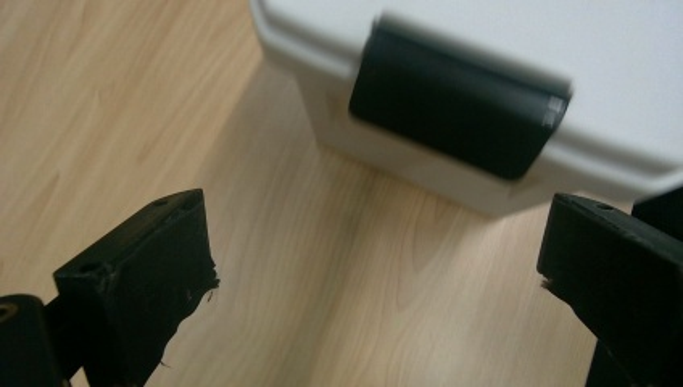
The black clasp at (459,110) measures 35 millimeters across.
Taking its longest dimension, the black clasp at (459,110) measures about 67 millimeters.
